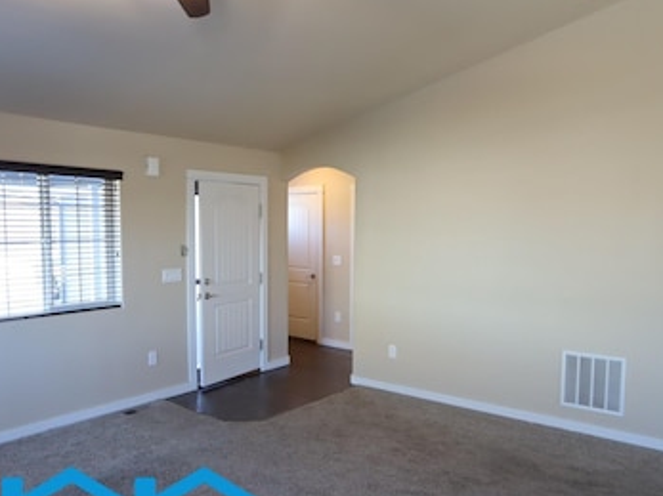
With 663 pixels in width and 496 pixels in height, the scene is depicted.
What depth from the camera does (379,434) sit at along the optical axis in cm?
400

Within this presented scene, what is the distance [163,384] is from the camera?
15.4ft

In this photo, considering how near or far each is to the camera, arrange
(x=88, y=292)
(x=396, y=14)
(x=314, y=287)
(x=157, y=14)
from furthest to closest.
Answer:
1. (x=314, y=287)
2. (x=88, y=292)
3. (x=396, y=14)
4. (x=157, y=14)

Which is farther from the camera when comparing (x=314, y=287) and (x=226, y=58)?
(x=314, y=287)

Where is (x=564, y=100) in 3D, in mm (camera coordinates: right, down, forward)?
(1686, -1077, 4192)

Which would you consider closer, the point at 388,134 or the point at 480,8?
the point at 480,8

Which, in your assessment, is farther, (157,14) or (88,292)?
(88,292)

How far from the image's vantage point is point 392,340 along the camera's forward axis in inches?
199

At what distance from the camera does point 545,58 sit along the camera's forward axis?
14.0 feet

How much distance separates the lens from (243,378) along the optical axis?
533cm

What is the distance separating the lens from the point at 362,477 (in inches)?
128

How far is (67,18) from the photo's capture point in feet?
8.97

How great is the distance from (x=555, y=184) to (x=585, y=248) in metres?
0.53

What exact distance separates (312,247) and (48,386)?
3845 mm

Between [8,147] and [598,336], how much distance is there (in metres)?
4.38

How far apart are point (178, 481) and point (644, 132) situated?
3.80m

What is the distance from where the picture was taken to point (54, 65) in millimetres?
3137

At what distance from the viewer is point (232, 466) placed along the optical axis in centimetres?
333

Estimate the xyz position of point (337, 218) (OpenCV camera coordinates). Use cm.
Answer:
(5, -36, 689)

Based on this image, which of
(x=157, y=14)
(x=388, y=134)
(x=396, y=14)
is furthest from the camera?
(x=388, y=134)

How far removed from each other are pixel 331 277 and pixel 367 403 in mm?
2481

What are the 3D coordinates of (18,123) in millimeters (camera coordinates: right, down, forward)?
(-2173, -863, 3637)

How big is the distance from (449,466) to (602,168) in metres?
2.35
